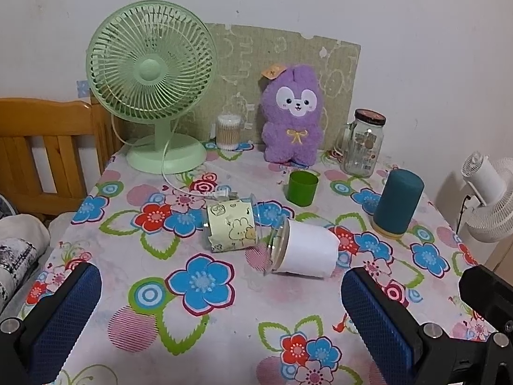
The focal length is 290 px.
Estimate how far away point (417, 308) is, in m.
0.29
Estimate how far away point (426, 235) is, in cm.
42.3
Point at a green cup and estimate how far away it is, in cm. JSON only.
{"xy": [302, 185], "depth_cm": 46.9}
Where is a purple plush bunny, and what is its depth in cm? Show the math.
Position in the image: (291, 100)
Endpoints: (264, 116), (320, 114)
Size in the image = sqrt((320 - 264)^2 + (116 - 114)^2) = 56 px
Real size ≈ 12.2 cm
Depth = focal length * real size / size in the image = 290 * 12.2 / 56 = 63.2 cm
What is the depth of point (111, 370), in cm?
22.7
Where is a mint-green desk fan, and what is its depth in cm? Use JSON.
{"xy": [150, 56], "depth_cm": 40.7}
